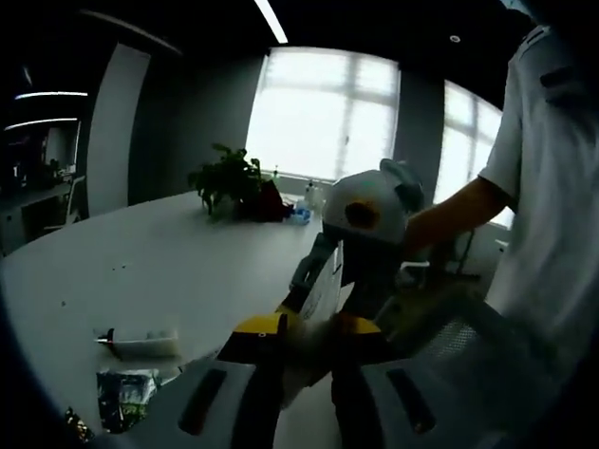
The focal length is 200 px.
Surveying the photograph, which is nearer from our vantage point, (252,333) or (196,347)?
(252,333)

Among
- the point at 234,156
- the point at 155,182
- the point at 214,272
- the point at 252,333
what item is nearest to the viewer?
the point at 252,333

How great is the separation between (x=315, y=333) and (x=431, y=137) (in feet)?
8.883

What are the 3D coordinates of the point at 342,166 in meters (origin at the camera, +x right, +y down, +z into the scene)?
(0.506, -0.689, 2.290)

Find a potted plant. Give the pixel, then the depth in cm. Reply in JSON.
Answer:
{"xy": [228, 180], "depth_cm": 87.5}

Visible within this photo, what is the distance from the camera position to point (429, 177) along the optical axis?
6.804 feet

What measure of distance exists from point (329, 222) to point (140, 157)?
381.2cm

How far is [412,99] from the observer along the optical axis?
6.052 feet

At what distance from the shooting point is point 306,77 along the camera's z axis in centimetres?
203.3

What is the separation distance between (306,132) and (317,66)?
94.3cm

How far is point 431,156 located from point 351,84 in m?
1.335

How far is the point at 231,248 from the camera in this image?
63.5cm

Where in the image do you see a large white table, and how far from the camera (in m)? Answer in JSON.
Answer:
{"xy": [159, 256], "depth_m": 0.479}

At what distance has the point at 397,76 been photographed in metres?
1.825

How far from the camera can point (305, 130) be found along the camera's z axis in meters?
2.232

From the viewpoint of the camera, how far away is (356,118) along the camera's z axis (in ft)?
6.878

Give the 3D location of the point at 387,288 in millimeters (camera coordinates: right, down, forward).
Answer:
(76, 55, 156)

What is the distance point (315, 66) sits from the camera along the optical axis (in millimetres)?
1972

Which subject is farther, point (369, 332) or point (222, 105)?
point (222, 105)
